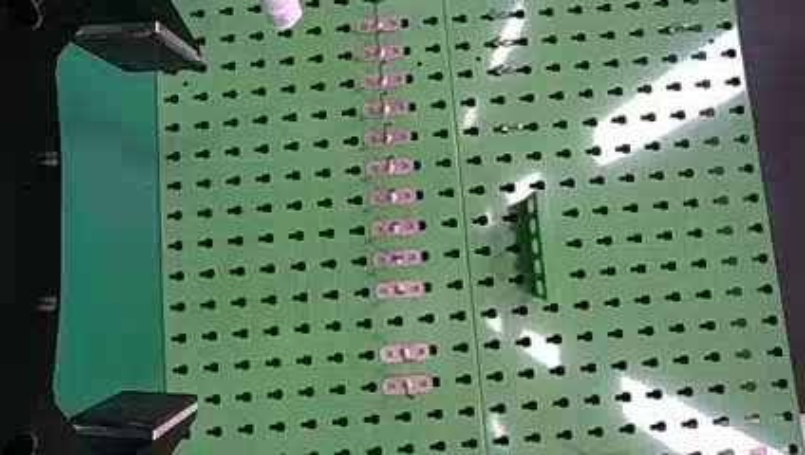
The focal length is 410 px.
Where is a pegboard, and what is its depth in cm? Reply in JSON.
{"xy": [593, 317], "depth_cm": 65.4}
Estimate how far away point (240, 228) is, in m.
0.670
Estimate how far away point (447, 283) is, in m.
0.661
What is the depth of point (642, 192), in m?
0.670
